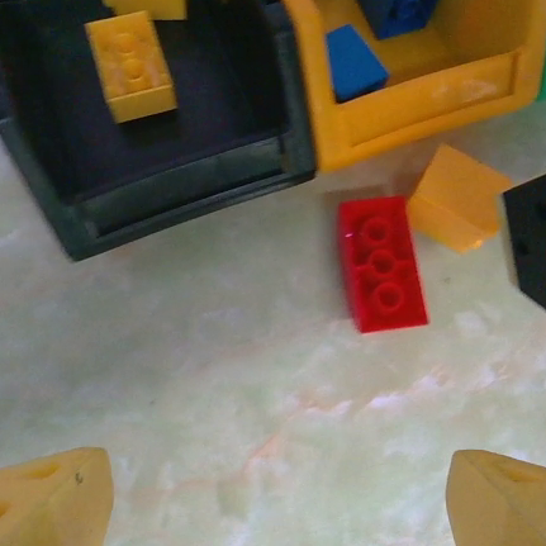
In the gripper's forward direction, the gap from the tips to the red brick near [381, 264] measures 14cm.
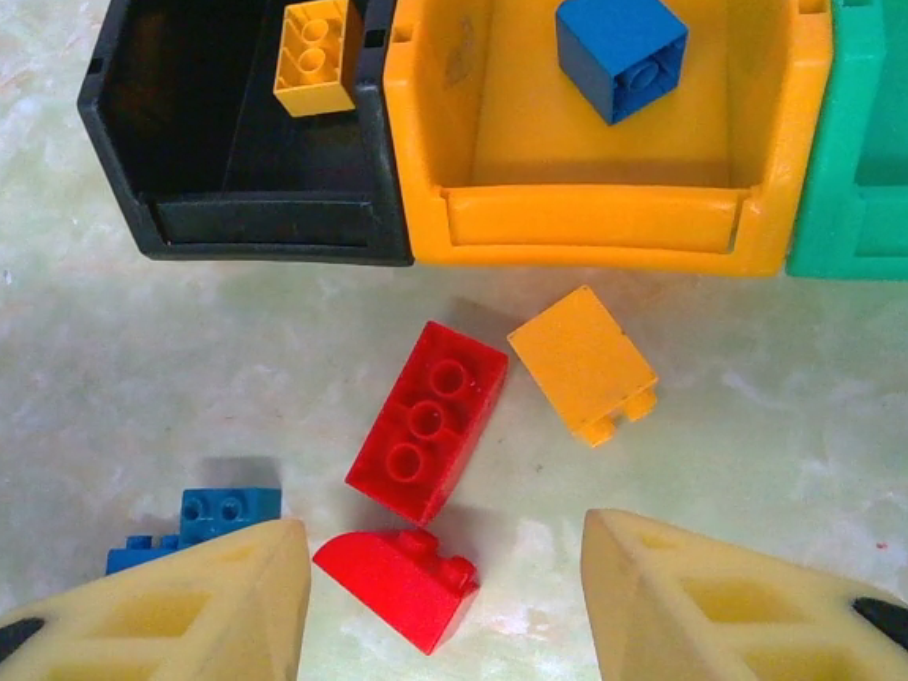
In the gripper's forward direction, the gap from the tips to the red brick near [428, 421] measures 11cm.
